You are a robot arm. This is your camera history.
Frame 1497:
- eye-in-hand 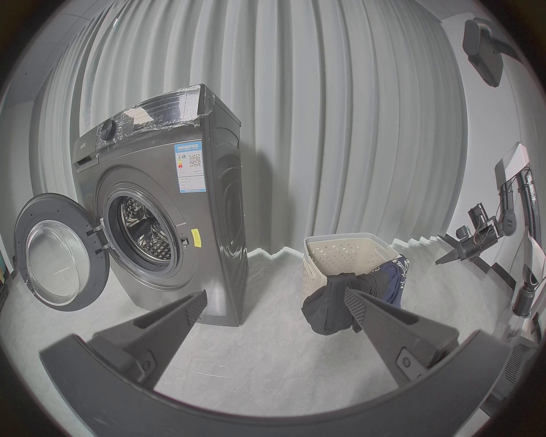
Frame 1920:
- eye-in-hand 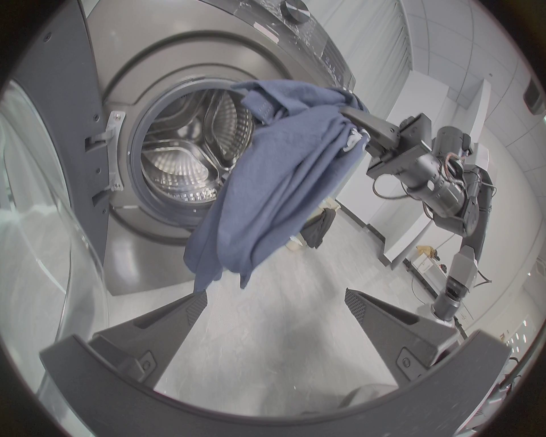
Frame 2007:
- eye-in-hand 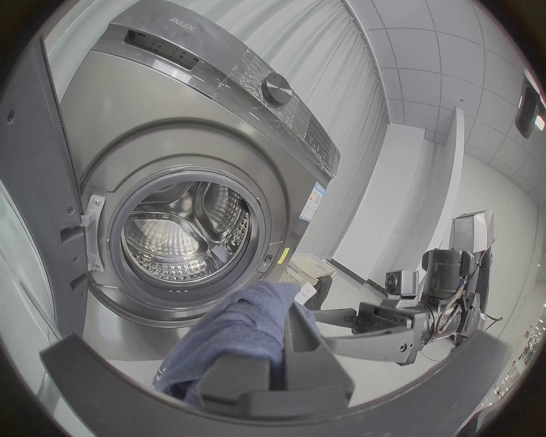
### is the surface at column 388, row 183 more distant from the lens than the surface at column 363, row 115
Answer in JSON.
{"result": true}

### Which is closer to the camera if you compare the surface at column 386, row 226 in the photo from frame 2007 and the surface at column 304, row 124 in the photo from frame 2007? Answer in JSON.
{"result": "surface at column 304, row 124 in the photo from frame 2007"}

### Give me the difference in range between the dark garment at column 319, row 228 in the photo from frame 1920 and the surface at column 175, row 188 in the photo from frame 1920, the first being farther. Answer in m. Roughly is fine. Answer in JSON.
{"result_m": 0.28}

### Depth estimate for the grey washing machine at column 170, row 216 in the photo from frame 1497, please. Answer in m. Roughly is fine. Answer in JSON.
{"result_m": 0.34}

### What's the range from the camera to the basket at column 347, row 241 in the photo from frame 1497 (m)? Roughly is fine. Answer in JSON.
{"result_m": 0.65}

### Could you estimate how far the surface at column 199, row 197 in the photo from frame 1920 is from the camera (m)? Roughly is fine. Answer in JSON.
{"result_m": 0.55}

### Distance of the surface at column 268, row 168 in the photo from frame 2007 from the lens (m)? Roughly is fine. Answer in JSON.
{"result_m": 0.29}

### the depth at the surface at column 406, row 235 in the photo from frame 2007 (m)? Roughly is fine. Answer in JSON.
{"result_m": 1.84}

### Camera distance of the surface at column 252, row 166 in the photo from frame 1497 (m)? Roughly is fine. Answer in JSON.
{"result_m": 0.86}

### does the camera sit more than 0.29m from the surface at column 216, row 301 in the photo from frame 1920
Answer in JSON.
{"result": true}

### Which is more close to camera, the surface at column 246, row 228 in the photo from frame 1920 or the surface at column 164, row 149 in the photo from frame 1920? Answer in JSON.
{"result": "surface at column 246, row 228 in the photo from frame 1920"}

